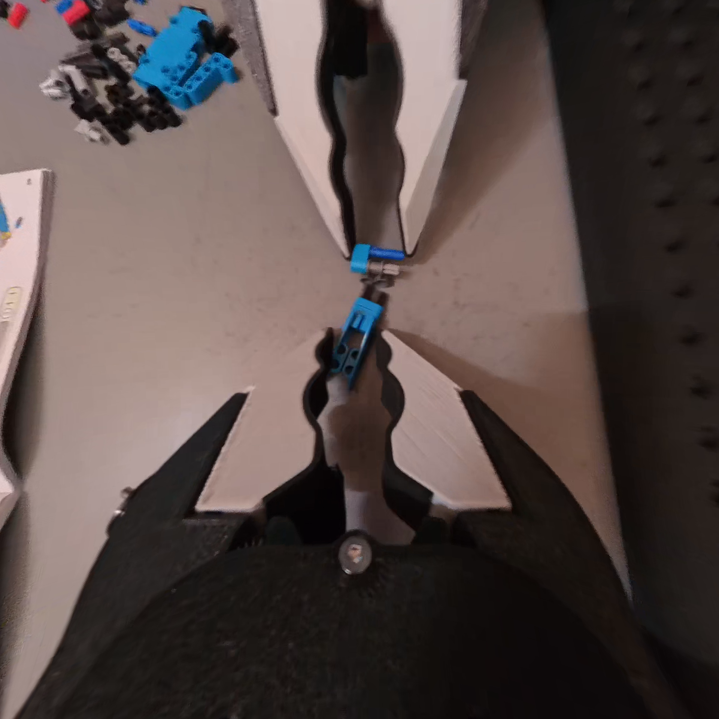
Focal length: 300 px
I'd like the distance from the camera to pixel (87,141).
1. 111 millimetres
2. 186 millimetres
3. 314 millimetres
2. 186 millimetres
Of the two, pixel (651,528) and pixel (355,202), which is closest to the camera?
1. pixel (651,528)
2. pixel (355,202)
1. pixel (651,528)
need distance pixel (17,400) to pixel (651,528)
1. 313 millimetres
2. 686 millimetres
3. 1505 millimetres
1. 313 millimetres
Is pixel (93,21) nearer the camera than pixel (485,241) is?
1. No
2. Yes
1. No
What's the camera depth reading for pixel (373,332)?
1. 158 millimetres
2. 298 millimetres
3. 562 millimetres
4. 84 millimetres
1. 158 millimetres
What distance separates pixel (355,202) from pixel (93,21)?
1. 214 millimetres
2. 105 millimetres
1. 214 millimetres
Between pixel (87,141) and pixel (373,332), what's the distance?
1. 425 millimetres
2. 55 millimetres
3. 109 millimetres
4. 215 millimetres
4. 215 millimetres
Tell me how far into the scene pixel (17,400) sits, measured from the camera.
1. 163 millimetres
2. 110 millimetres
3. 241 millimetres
1. 163 millimetres
